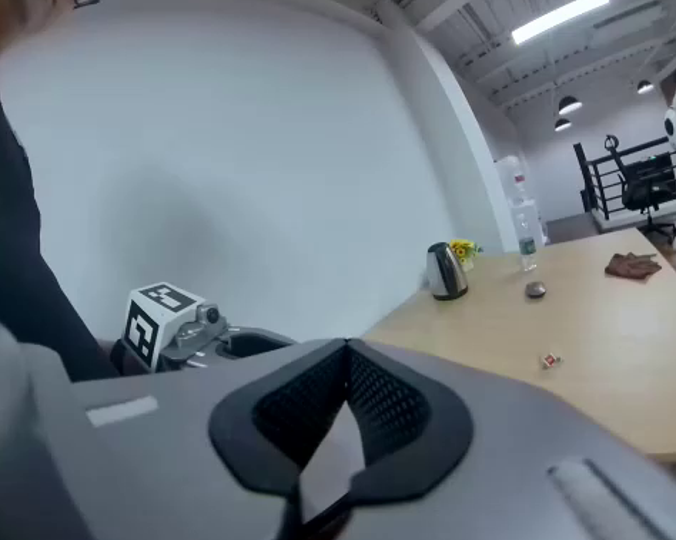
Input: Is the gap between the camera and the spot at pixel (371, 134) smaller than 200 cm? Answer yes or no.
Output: Yes.
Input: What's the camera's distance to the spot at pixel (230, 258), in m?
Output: 0.604 m.
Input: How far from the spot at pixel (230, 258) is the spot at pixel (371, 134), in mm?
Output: 901 mm.
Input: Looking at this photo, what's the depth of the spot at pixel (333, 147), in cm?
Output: 82.8 cm.
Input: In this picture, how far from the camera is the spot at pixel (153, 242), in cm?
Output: 48.5 cm.
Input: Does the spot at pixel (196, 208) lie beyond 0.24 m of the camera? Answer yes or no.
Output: Yes.
